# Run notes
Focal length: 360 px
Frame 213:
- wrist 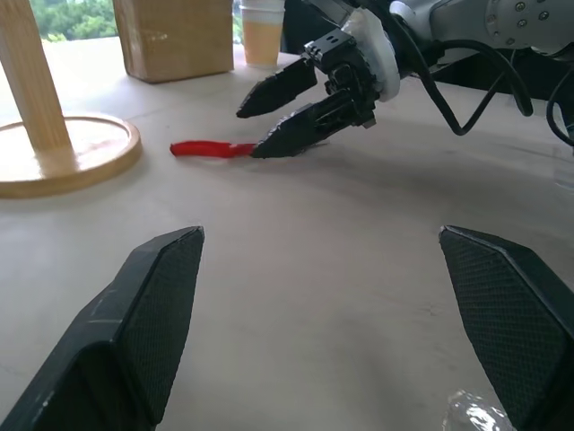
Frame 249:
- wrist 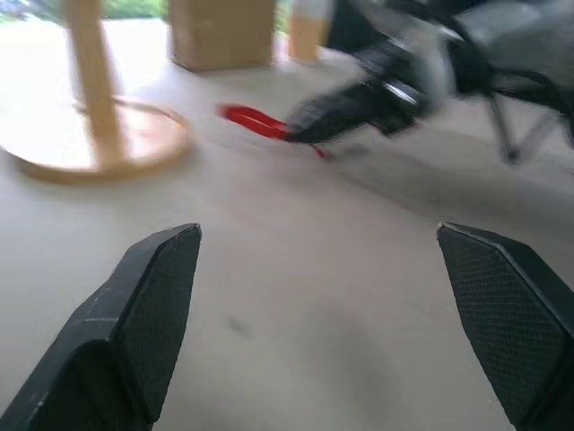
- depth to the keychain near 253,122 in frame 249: 271 millimetres.
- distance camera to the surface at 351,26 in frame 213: 251 millimetres.
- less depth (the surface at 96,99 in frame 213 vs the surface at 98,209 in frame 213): The surface at 98,209 in frame 213.
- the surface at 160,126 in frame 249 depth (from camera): 290 millimetres.
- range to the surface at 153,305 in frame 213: 68 millimetres.
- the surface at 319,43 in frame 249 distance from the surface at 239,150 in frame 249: 391 millimetres.
